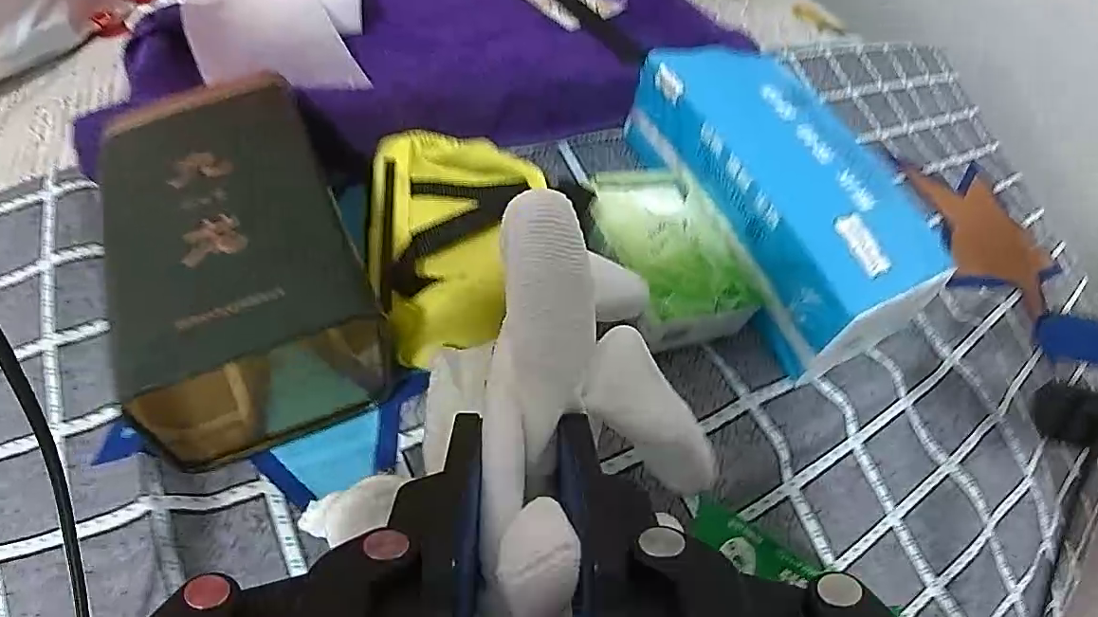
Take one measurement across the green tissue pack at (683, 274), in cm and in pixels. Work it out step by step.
Physical size ~ 8.0 cm
Endpoints: (624, 171), (720, 337)
Size in the image = sqrt((720 - 624)**2 + (337 - 171)**2) = 192 px
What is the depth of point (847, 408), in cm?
21.6
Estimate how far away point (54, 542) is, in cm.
13.7
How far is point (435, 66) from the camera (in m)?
0.30
